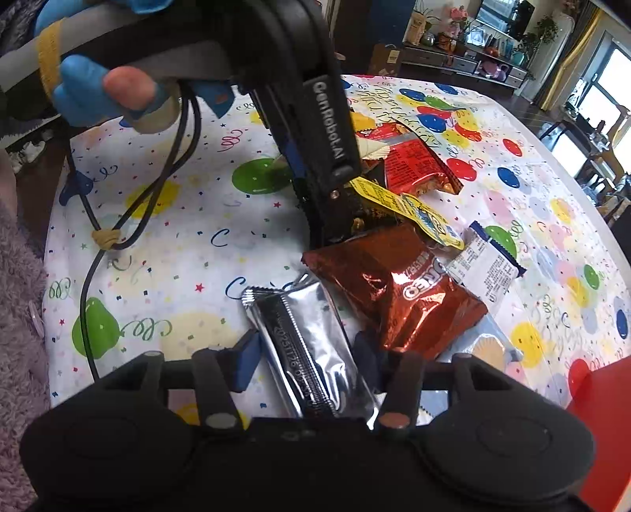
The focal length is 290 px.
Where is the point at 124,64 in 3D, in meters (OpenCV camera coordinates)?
(-0.073, -0.081, 0.077)

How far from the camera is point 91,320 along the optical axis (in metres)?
0.154

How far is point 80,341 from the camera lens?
0.479ft

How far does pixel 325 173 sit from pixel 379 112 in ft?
0.882

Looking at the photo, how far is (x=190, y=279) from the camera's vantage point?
0.180m

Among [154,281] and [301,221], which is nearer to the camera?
[154,281]

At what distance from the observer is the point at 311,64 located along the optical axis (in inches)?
3.10

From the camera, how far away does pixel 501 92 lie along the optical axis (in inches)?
102.03

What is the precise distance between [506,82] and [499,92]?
0.279 m

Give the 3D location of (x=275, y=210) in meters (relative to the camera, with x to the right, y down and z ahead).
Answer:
(-0.026, -0.044, 0.217)

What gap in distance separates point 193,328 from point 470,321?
17.1cm

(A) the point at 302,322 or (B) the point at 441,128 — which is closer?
(A) the point at 302,322

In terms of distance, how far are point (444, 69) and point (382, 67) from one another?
926 mm

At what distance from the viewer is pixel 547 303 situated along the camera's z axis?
21.5cm

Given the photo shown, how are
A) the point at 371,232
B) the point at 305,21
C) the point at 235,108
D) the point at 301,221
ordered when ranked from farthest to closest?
the point at 235,108
the point at 301,221
the point at 371,232
the point at 305,21

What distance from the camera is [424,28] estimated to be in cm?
169.6

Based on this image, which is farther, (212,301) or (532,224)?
(532,224)

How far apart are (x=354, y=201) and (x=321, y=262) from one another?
41 mm

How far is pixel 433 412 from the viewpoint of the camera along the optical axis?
0.148 metres

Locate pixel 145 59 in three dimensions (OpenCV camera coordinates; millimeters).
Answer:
(-63, -81, 78)

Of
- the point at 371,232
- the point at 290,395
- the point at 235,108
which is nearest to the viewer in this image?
the point at 290,395

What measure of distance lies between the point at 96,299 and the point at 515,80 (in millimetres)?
4462

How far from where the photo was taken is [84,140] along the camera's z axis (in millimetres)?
236
